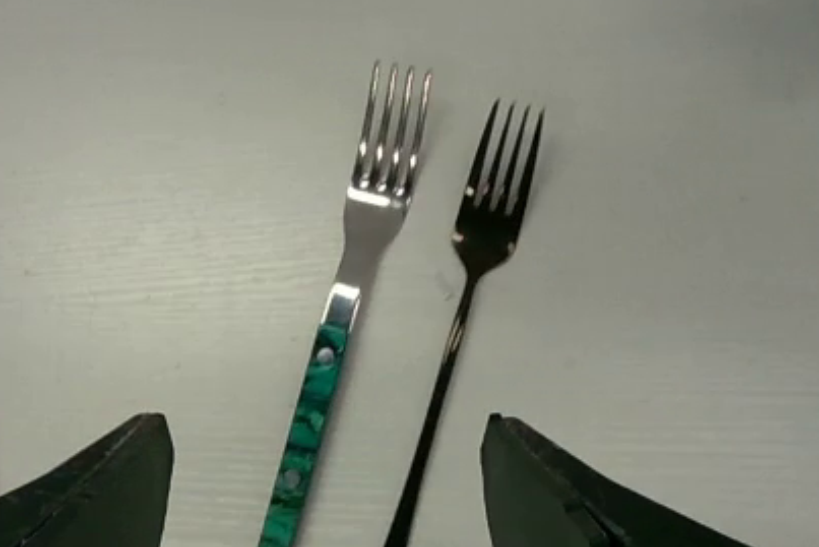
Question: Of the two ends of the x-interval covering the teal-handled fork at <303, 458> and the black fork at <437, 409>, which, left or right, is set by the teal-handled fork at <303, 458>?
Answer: left

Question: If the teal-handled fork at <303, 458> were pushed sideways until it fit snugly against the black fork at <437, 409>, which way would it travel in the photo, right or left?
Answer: right

